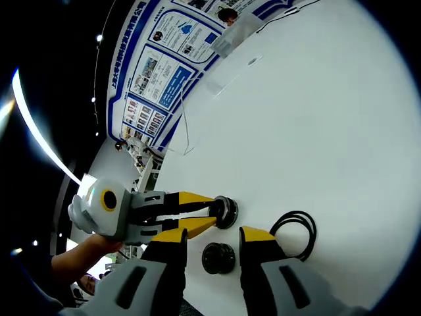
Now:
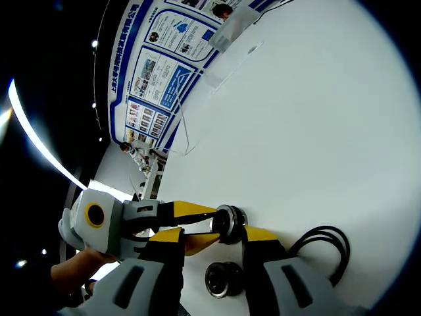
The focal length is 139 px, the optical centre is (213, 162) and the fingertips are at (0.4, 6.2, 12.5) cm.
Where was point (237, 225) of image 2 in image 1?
[230, 212]
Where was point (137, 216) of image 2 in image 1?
[144, 204]
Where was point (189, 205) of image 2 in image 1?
[191, 195]
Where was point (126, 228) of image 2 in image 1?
[134, 215]
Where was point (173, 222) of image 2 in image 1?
[178, 209]
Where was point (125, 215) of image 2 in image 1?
[133, 204]
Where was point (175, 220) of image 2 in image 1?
[179, 207]
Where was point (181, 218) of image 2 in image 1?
[185, 205]
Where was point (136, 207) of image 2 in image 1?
[144, 197]
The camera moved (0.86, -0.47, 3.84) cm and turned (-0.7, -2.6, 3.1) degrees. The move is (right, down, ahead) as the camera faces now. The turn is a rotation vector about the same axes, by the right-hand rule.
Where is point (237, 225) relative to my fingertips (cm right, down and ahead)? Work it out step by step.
Same point in image 1: (230, 212)
Lens distortion: too large to triangulate
Estimated depth ≈ 12.4 cm
Right of the camera ≈ 2.4 cm
Down from the camera ≈ 6.1 cm
From the fingertips = (right, down, depth) - fingertips = (2.4, 6.1, 12.4) - (0.4, 6.2, 12.5) = (2.0, -0.1, -0.1) cm
Is that point where the fingertips would close? yes
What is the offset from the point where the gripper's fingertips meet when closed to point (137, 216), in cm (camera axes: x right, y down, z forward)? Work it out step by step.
Same point in image 1: (144, 204)
Lens distortion: too large to triangulate
Estimated depth ≈ 14.1 cm
Right of the camera ≈ -9.2 cm
Down from the camera ≈ 6.4 cm
From the fingertips = (right, down, depth) - fingertips = (-9.2, 6.4, 14.1) - (0.4, 6.2, 12.5) = (-9.6, 0.2, 1.6) cm
Is that point where the fingertips would close? no
